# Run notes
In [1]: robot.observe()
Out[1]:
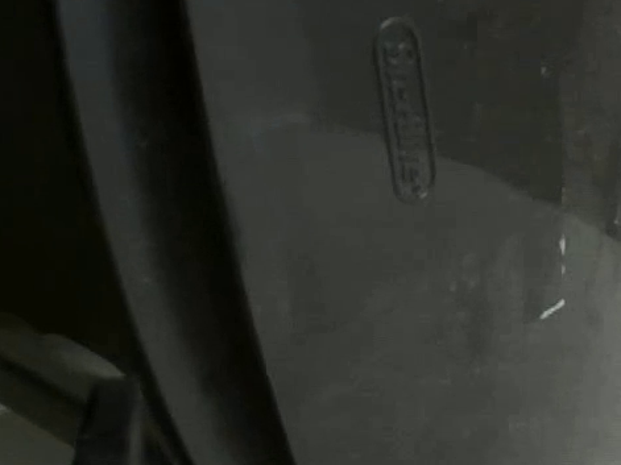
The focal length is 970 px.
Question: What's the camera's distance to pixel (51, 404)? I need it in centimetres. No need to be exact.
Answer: 48 centimeters

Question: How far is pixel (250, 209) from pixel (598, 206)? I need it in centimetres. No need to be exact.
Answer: 12 centimeters

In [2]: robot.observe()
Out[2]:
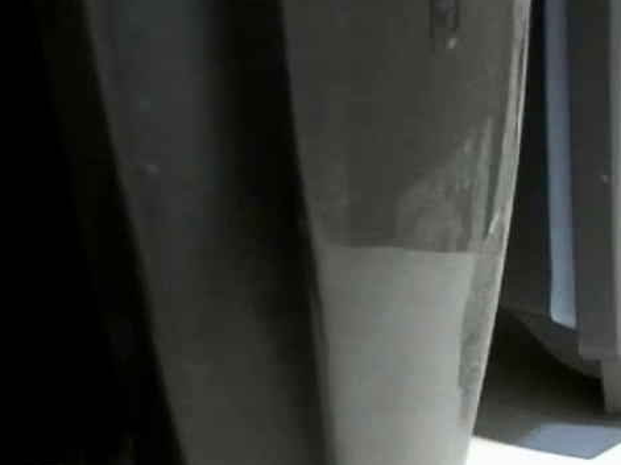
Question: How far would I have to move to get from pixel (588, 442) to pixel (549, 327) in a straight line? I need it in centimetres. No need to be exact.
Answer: 6 centimeters

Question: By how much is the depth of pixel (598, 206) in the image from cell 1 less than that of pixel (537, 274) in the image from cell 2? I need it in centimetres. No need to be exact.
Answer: 19 centimeters

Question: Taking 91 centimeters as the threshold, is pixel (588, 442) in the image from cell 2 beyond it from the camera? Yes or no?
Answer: no

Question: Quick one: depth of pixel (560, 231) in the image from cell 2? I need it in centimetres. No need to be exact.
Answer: 47 centimeters

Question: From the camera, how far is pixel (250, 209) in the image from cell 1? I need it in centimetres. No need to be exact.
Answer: 22 centimeters

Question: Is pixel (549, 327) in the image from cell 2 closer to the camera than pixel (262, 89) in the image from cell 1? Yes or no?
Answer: no

